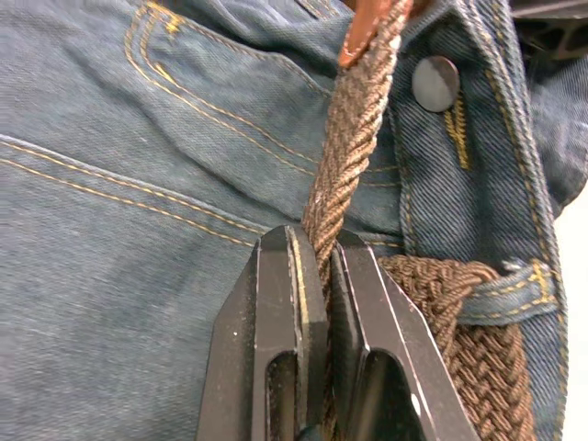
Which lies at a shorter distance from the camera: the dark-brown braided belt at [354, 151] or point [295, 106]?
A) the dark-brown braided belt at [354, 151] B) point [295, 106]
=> A) the dark-brown braided belt at [354, 151]
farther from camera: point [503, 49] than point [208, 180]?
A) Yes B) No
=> B) No
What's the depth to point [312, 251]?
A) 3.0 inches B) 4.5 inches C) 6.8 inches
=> A) 3.0 inches
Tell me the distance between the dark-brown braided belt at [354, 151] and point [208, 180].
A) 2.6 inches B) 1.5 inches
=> A) 2.6 inches
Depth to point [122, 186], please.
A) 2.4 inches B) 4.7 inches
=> B) 4.7 inches
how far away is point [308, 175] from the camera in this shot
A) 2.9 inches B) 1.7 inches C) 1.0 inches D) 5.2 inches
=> D) 5.2 inches
